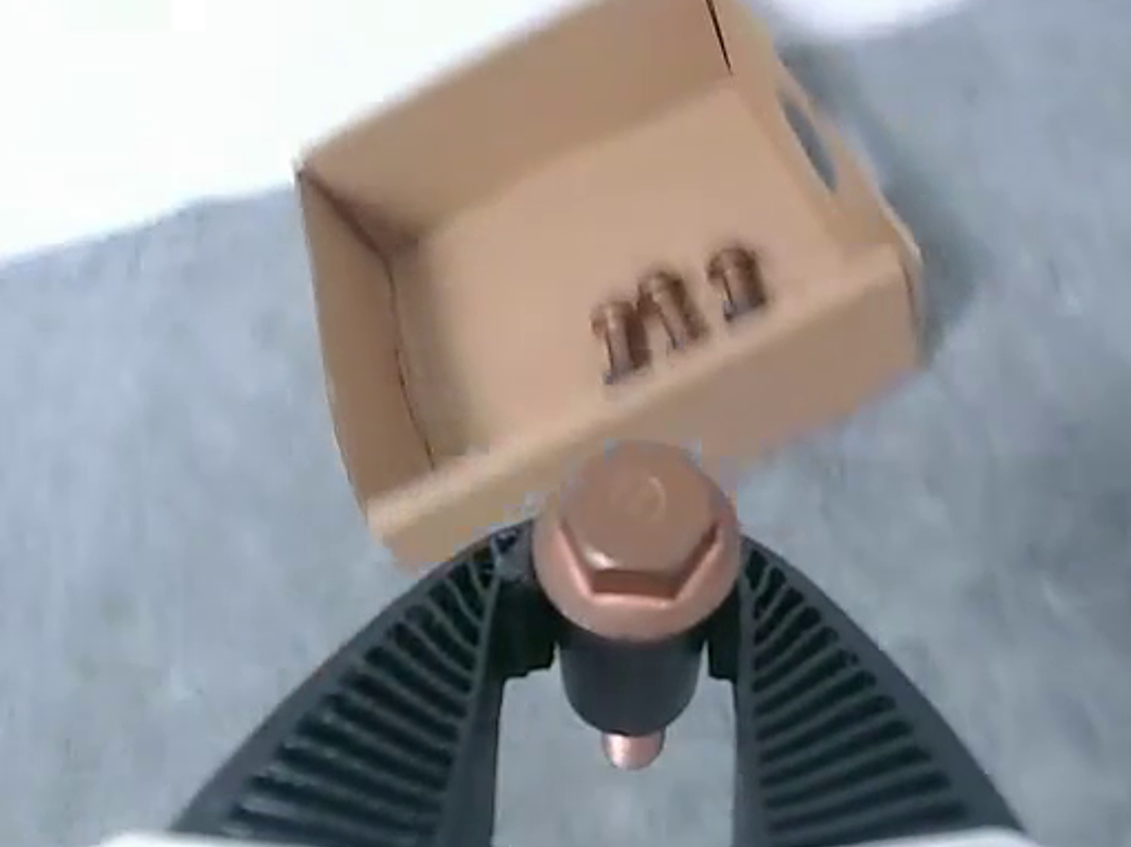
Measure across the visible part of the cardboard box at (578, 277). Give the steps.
Real span ≈ 19.8 cm
Endpoints: (330, 406), (841, 142)
Span in pixels = sqrt((841 - 330)^2 + (406 - 142)^2) = 575 px
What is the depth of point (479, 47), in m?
0.452
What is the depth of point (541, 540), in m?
0.112
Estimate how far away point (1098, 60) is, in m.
0.404
